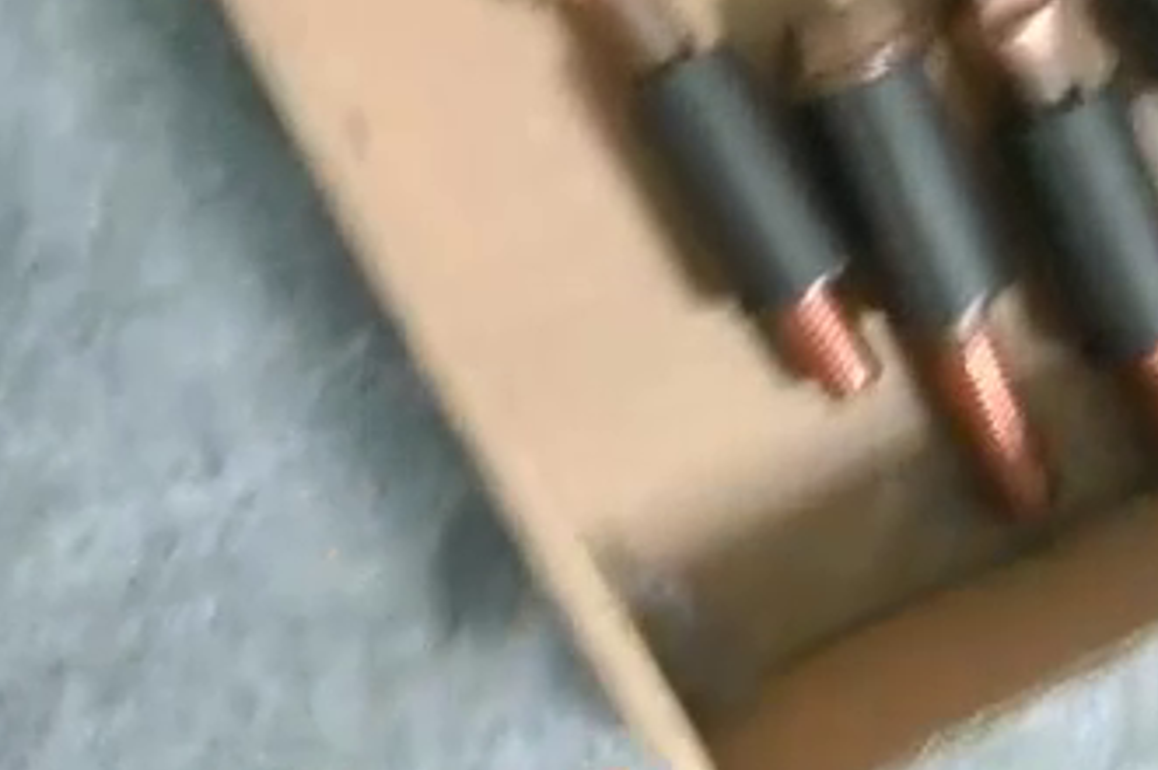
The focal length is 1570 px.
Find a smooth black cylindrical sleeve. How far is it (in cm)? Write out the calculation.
Location: (704, 120)
Edge pixels: (672, 63), (805, 293)
Size in the image = √((805 - 672)² + (293 - 63)²) = 266 px
Real size ≈ 3.4 cm
Distance from the camera = focal length × real size / size in the image = 1570 × 3.4 / 266 = 20.1 cm
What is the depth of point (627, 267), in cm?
21.7
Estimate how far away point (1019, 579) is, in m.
0.213
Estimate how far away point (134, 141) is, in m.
0.214
